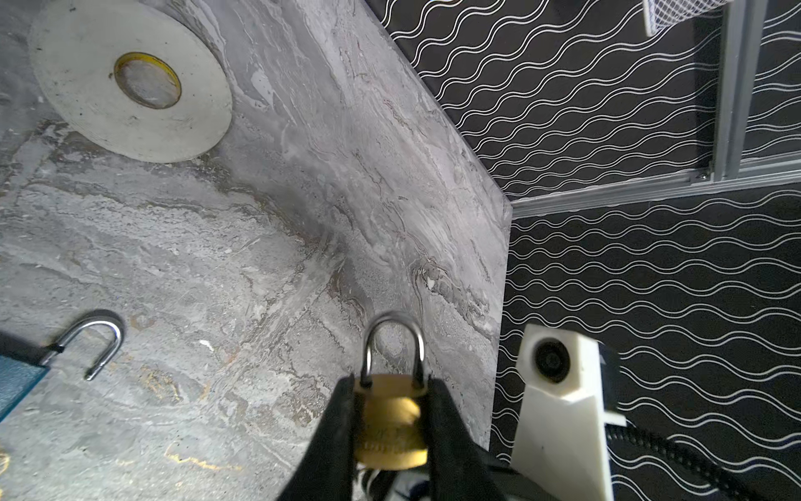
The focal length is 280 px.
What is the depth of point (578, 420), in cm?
13.7
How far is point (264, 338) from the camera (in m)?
0.282
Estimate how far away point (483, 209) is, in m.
0.651
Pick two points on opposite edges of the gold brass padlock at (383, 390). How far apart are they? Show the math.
Physical size ~ 2.1 cm
Endpoints: (354, 390), (426, 390)
Size in the image = 426 - 354 = 72 px
